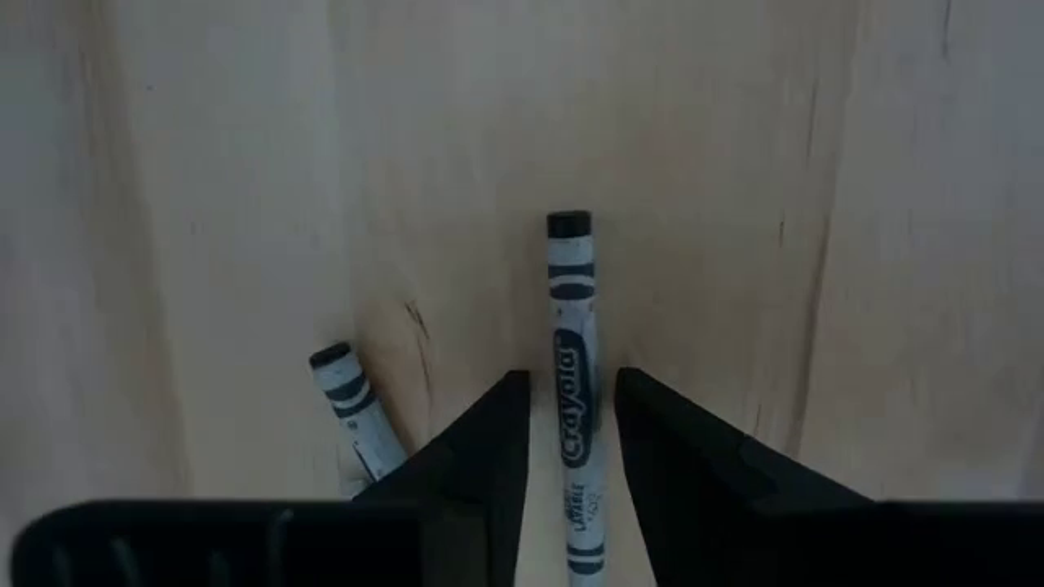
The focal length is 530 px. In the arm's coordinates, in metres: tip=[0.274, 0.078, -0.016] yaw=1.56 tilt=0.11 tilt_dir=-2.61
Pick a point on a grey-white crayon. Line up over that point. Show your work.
Grey-white crayon: at (571, 243)
Spot straight below the gripper: (578, 386)
Error right in the image ≈ -0.002 m
Error up in the image ≈ 0.031 m
Image right, in the arm's axes = (cos(yaw), sin(yaw)) = (cos(1.56), sin(1.56)) = (0.011, 1.000)
Image up, in the arm's axes = (-sin(yaw), cos(yaw)) = (-1.000, 0.011)
Move = error right × image right + error up × image up = -0.002 × (0.011, 1.000) + 0.031 × (-1.000, 0.011) = (-0.031, -0.002) m
Goal = tip + move = (0.274, 0.078) + (-0.031, -0.002) = (0.243, 0.076) m
Length of the move = √((-0.031)² + (-0.002)²) = 0.031 m
Lined up before the move (within 0.02 m)? 0.031 ≥ 0.02, so no
